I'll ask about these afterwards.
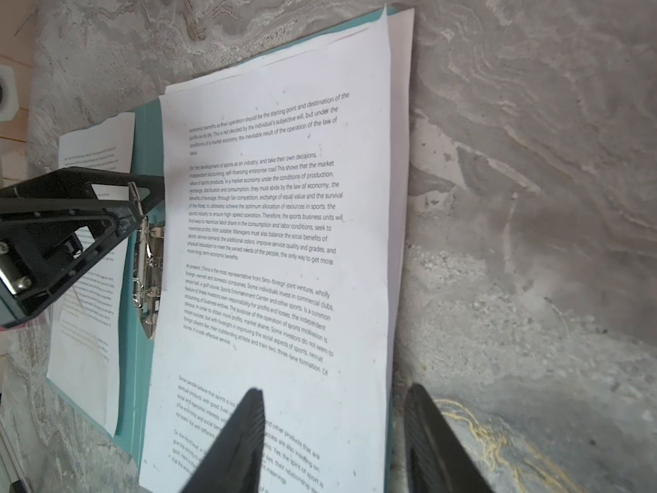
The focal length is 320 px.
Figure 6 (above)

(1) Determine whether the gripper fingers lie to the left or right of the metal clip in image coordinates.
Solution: Right
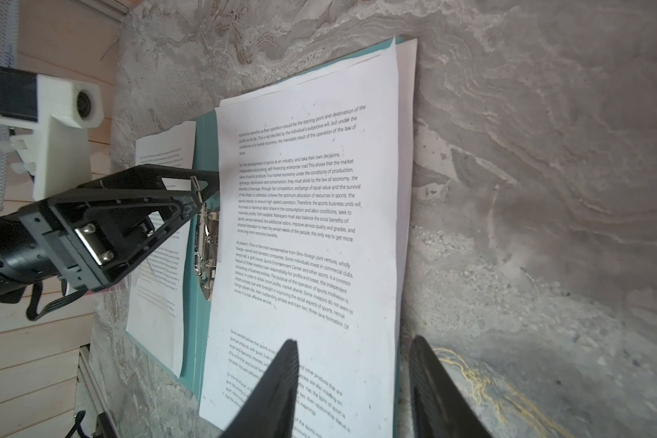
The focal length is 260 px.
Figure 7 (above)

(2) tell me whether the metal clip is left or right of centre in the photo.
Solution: Left
